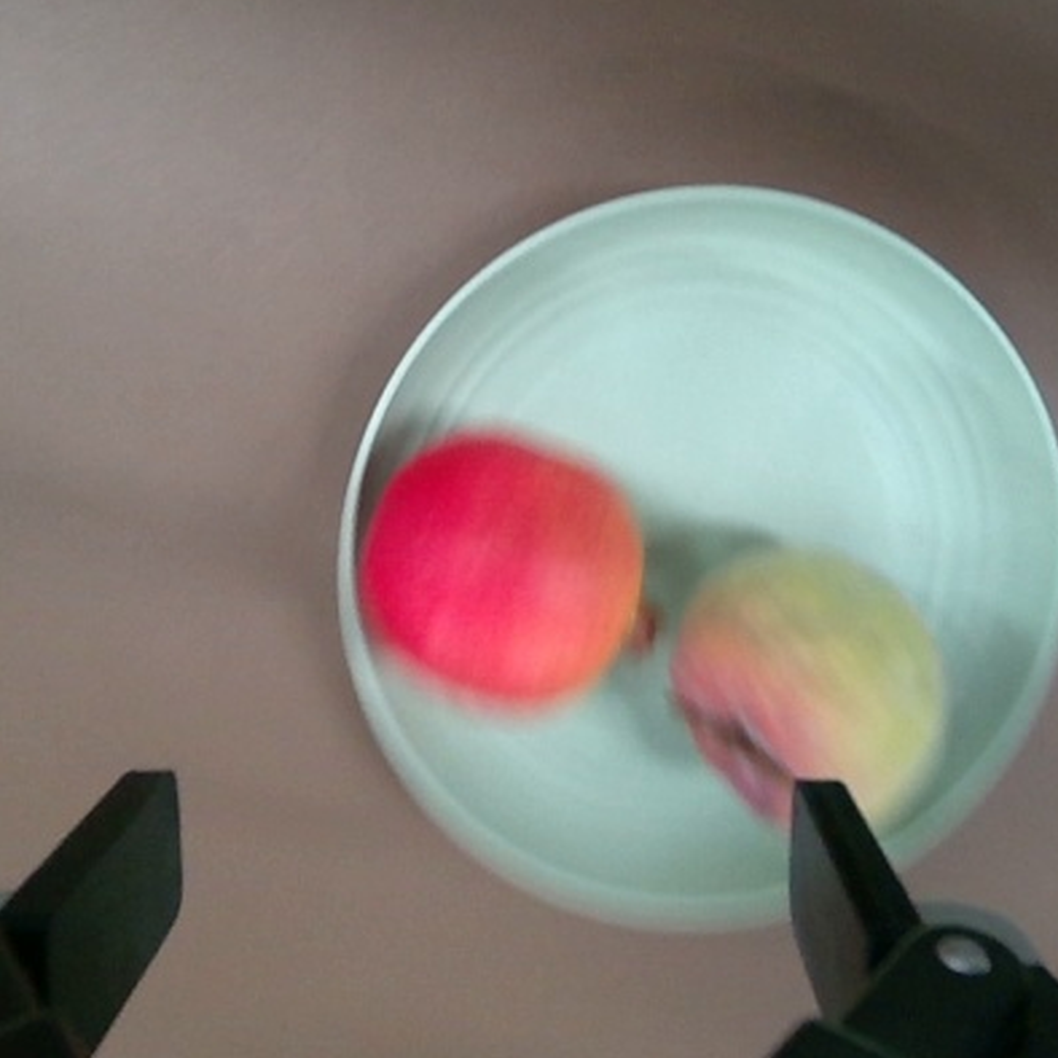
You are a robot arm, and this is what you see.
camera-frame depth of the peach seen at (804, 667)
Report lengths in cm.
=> roughly 28.1 cm
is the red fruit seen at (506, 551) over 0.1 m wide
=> no
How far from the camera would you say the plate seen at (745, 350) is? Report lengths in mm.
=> roughly 340 mm
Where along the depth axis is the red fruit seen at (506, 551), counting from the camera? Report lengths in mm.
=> roughly 266 mm
